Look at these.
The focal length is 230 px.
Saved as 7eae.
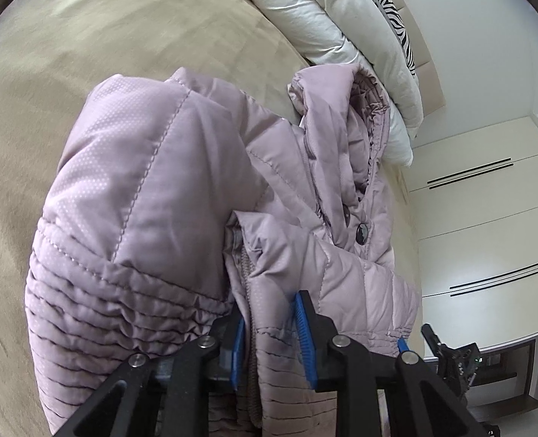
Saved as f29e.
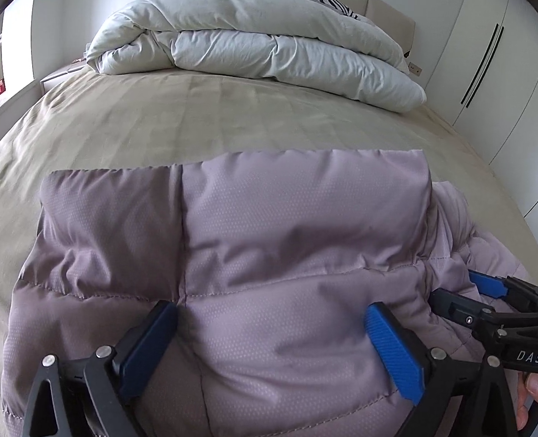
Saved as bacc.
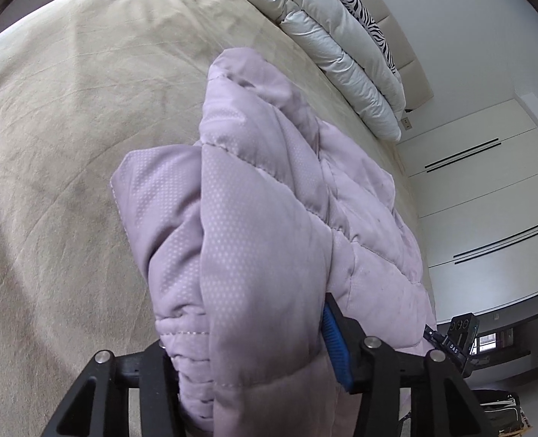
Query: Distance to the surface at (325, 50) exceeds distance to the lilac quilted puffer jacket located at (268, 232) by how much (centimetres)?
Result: 57.3 cm.
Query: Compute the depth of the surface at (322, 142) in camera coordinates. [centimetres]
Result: 20.8 cm.
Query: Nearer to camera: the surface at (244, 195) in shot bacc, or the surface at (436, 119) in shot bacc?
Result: The surface at (244, 195) in shot bacc.
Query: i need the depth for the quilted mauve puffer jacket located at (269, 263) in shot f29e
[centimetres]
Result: 11.3 cm.
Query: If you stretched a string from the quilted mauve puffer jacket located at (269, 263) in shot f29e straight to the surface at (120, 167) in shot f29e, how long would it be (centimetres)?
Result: 19.5 cm.
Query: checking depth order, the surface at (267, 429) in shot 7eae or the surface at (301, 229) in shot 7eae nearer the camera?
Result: The surface at (267, 429) in shot 7eae.
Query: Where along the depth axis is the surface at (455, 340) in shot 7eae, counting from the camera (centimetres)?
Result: 113.3 cm.
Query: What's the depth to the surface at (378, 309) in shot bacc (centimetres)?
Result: 14.2 cm.
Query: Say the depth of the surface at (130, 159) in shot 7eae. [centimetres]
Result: 6.6 cm.
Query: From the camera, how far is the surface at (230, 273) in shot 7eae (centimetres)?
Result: 10.0 cm.
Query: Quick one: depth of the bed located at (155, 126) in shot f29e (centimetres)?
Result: 26.5 cm.
